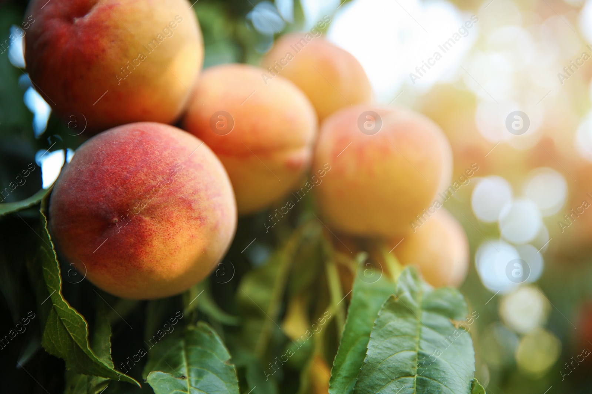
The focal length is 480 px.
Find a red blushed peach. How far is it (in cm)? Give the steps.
Pixel: (143, 211)
Opposite edges: (49, 211), (235, 211)
Span in the image = 235 - 49 = 186 px
Actual span ≈ 7.5 cm
Distance = focal length × actual span / span in the image = 480 × 7.5 / 186 = 19.4 cm
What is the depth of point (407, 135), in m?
0.262
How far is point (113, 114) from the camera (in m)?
0.216
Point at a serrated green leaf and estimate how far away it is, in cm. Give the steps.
Pixel: (63, 315)
Opposite edges: (42, 201), (88, 374)
Span in the image = √((88 - 42)² + (374 - 201)²) = 179 px
Actual span ≈ 6.7 cm
Distance = focal length × actual span / span in the image = 480 × 6.7 / 179 = 18.0 cm
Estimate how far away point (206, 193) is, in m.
0.200
